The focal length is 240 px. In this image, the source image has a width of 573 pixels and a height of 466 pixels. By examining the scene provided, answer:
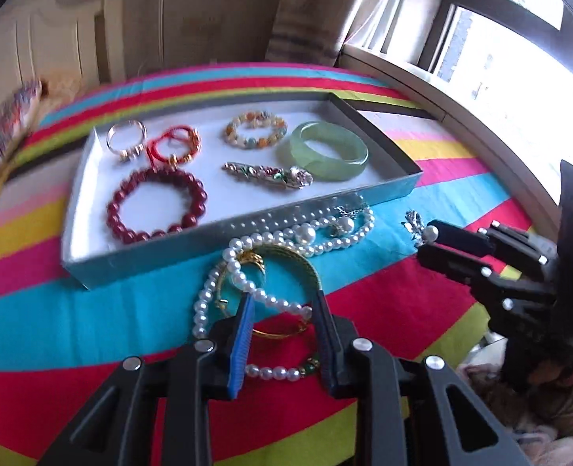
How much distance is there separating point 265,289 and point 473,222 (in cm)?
25.5

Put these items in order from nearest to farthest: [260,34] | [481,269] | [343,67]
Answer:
[481,269] < [343,67] < [260,34]

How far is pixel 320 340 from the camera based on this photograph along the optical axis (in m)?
0.091

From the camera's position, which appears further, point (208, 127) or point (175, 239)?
point (208, 127)

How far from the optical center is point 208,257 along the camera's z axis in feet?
0.498

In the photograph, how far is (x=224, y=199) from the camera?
180mm

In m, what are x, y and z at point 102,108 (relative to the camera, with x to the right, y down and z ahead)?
(-0.289, -0.200, 0.267)

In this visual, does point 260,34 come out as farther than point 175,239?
Yes

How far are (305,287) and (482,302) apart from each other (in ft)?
0.373

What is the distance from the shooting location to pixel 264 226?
0.152 m

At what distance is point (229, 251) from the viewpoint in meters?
0.140

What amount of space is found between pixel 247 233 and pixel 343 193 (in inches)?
2.79

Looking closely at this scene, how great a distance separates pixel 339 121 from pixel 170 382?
309mm

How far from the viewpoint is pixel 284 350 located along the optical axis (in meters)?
0.125

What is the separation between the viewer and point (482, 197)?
0.900 ft

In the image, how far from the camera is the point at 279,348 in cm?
12.5

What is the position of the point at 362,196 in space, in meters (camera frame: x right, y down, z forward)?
(0.058, -0.028, 0.181)

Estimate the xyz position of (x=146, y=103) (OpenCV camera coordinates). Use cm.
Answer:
(-20.2, -18.9, 27.6)

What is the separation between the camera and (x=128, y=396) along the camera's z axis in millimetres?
50

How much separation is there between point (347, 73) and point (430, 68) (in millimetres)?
567

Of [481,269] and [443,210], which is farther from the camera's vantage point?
[443,210]

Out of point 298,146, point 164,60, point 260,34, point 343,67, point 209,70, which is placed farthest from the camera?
point 260,34

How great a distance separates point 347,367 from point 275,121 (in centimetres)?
25.0
